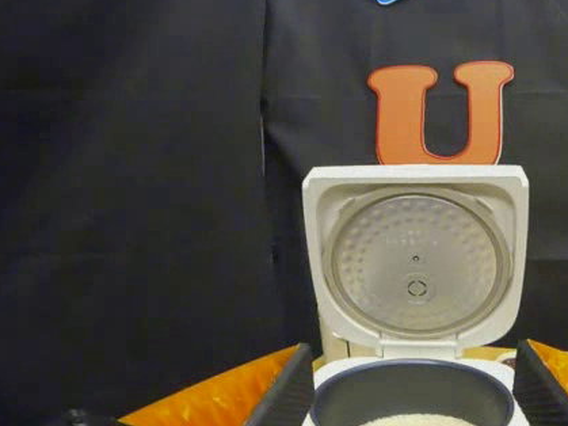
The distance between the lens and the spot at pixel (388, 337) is 16.1 inches.
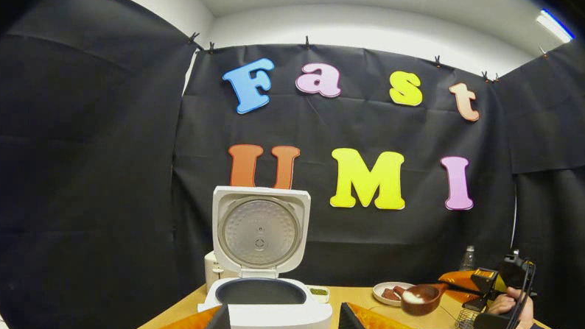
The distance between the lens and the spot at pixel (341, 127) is 40.7 inches.
